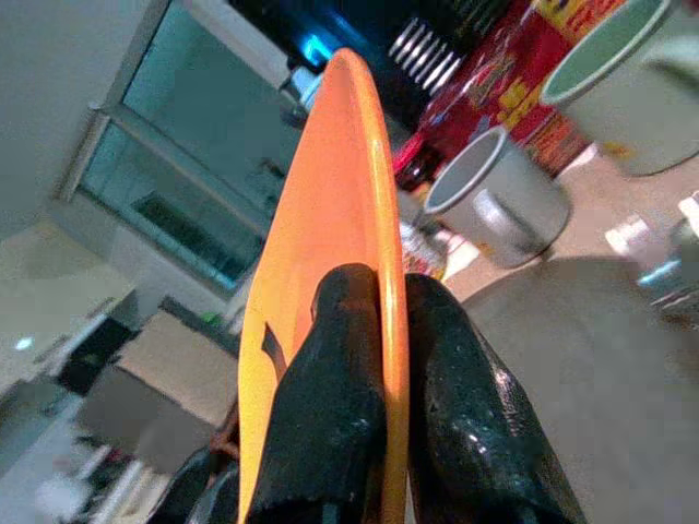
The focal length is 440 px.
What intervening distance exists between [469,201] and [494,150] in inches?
2.31

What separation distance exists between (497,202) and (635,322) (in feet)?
0.385

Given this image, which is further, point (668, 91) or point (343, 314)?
point (668, 91)

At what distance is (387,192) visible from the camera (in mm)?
80

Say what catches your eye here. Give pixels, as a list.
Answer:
- plate (351, 195)

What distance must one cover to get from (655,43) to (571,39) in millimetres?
128

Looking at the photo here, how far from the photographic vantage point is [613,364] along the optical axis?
20.3cm

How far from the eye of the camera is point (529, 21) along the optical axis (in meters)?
0.344

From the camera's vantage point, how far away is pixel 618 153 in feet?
0.908

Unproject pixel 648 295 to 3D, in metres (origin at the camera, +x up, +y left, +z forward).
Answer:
(-0.018, -0.143, 0.211)

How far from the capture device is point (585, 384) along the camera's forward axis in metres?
0.208

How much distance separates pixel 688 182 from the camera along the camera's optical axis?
9.49 inches

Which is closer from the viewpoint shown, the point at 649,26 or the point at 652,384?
the point at 652,384

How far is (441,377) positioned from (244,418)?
203 mm

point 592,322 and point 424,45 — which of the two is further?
point 424,45

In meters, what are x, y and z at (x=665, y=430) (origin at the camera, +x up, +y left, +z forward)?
(-0.066, -0.120, 0.168)

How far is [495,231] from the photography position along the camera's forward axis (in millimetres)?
312

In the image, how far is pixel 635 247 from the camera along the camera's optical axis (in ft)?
0.784
